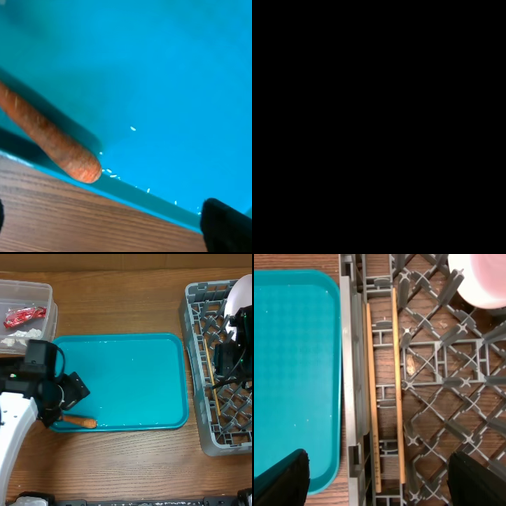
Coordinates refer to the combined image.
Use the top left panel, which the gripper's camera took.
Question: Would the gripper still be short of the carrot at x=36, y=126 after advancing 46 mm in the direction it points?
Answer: yep

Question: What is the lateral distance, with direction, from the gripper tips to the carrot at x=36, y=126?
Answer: left by 50 mm

